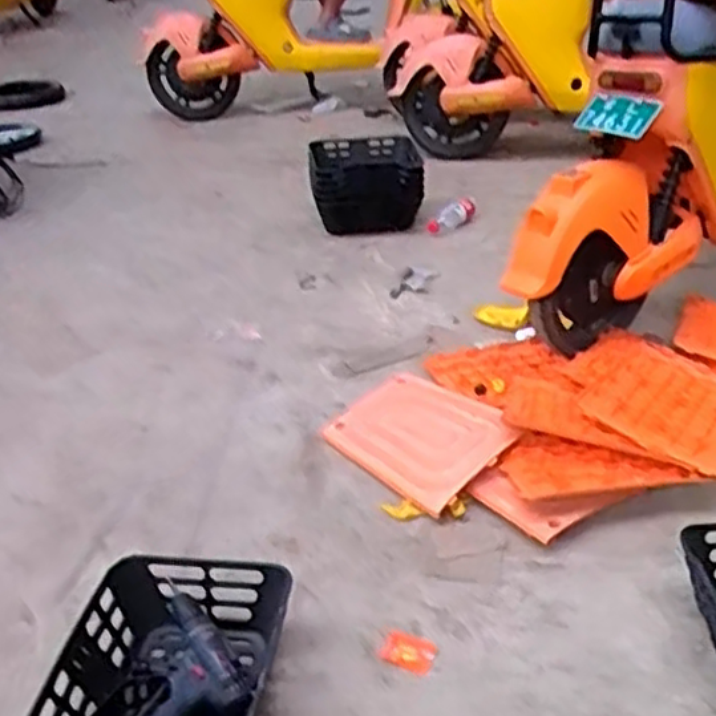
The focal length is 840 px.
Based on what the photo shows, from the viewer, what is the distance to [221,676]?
3.461ft

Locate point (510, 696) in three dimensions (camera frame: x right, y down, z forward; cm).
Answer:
(19.9, 44.0, 106.7)

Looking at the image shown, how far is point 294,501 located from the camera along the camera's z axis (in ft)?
5.026

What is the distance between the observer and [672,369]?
1659 mm

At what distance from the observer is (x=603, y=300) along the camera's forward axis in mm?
1818

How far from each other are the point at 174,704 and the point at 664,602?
700 mm

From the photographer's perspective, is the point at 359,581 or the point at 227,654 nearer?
the point at 227,654

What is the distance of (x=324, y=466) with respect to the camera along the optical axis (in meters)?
1.548

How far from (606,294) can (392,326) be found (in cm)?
53.3

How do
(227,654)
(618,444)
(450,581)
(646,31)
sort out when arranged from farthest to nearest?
(646,31)
(618,444)
(450,581)
(227,654)

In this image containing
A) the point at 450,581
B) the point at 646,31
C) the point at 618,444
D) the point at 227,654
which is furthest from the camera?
the point at 646,31

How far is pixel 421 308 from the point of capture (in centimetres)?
213.2

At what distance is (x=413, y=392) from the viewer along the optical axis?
64.76 inches

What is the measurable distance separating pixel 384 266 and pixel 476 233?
38.7cm

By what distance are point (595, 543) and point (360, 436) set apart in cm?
48.4

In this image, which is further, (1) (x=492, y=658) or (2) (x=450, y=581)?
(2) (x=450, y=581)

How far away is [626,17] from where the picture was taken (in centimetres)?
163.7

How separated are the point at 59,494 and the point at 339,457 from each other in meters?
0.514

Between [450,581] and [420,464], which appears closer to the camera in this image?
[450,581]

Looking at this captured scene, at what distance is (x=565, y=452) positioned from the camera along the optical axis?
1.431 m

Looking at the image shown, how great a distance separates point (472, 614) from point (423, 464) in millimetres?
332

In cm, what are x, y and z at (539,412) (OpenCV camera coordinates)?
(33.8, 10.1, 154.0)

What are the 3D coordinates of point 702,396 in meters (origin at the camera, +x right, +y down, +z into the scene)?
(0.653, 0.073, 1.565)
